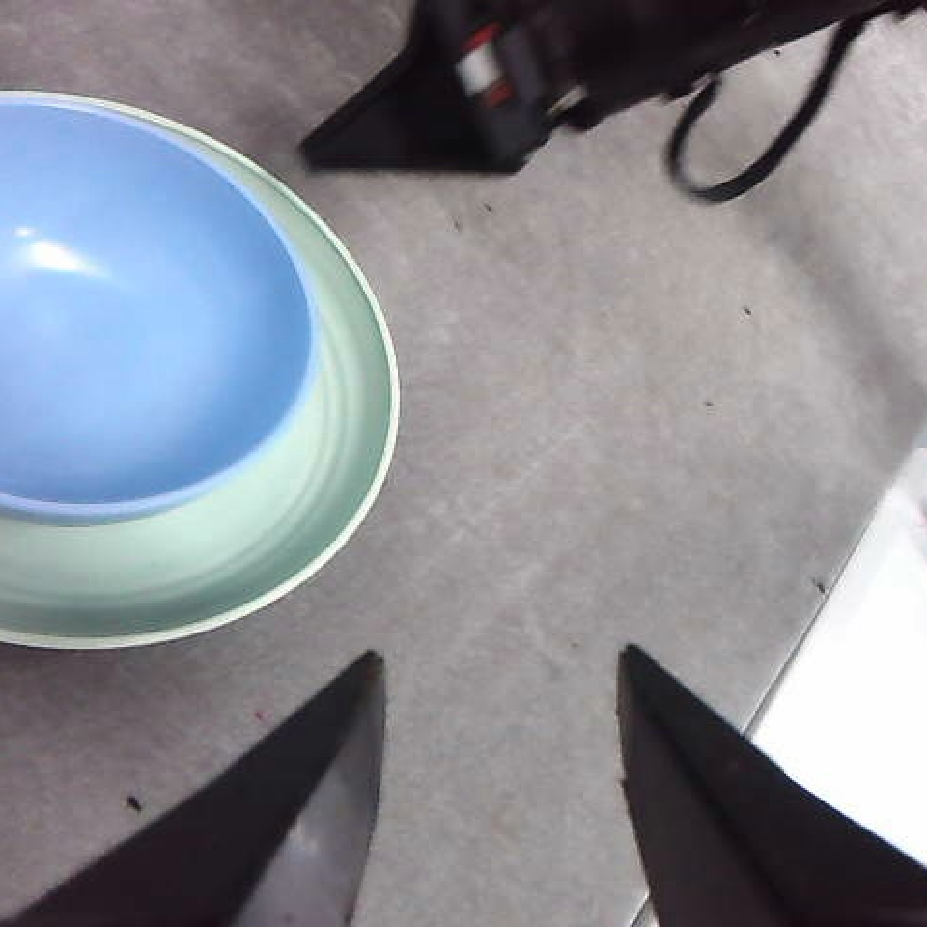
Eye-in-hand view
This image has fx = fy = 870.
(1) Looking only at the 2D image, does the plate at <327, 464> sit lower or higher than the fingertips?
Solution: higher
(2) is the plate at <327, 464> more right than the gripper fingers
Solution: no
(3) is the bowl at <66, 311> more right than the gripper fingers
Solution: no
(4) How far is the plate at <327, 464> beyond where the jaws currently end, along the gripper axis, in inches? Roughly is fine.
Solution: 7 inches
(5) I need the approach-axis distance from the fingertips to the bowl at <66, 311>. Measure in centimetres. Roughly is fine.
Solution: 18 centimetres
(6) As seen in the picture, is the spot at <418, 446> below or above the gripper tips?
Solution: above
